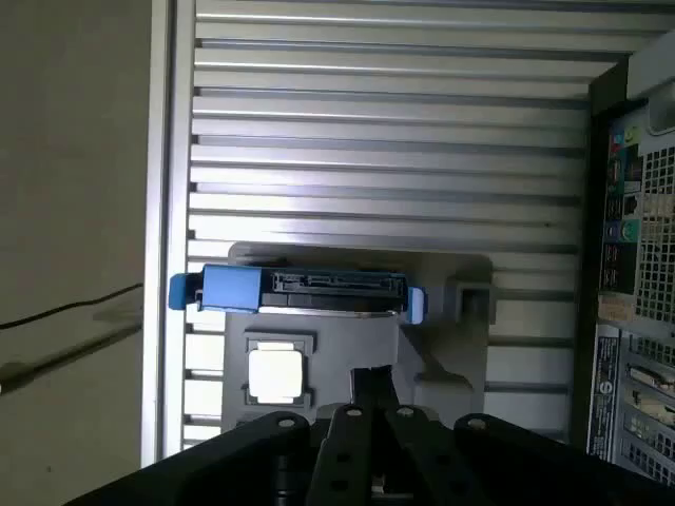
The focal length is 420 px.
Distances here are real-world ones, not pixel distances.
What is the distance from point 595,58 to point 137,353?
1194 millimetres

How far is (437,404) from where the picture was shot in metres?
0.204

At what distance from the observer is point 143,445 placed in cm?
35.2

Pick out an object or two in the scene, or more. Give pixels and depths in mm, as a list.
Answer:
- holder (442, 348): 344 mm

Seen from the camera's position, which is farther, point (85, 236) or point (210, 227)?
point (85, 236)

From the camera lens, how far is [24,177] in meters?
1.173

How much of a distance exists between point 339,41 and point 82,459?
1302mm

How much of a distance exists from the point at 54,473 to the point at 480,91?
4.668 ft

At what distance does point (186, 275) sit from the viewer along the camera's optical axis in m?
0.194

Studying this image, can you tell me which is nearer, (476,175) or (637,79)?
(637,79)

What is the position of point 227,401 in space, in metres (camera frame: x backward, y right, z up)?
(-0.341, -0.090, -0.117)

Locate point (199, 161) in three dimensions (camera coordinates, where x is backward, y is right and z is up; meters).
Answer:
(-0.358, -0.118, 0.084)

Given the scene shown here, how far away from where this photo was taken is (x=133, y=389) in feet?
3.775

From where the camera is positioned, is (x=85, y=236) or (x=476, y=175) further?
(x=85, y=236)

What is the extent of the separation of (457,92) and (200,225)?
245 millimetres

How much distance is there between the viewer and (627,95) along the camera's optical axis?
0.296 m

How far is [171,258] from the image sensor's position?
357 mm

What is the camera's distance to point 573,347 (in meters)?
0.351
